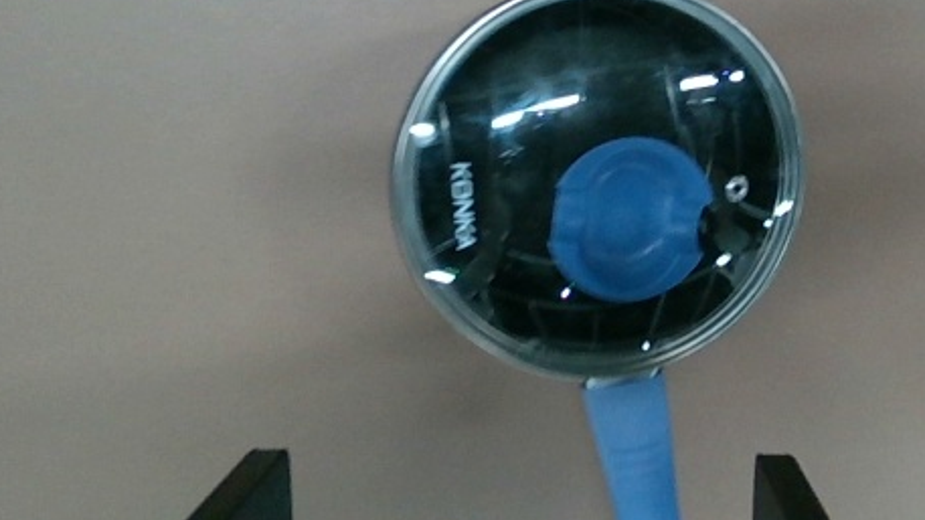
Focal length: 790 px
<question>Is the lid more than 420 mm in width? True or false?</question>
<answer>false</answer>
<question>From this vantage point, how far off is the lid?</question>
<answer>about 282 mm</answer>
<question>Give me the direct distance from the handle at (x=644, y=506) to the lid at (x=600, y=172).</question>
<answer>about 181 mm</answer>
